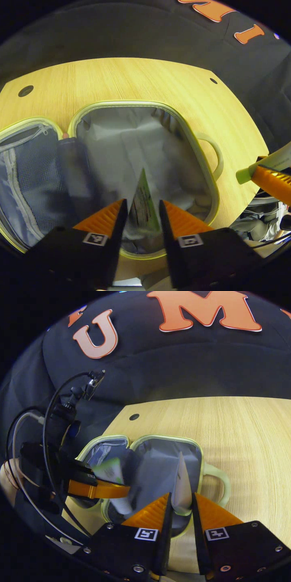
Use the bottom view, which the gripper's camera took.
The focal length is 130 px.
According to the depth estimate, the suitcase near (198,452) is 294 millimeters from the camera.
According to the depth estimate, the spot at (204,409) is 505 millimeters from the camera.
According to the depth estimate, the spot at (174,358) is 429 millimeters from the camera.
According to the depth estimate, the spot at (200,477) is 233 millimeters from the camera.
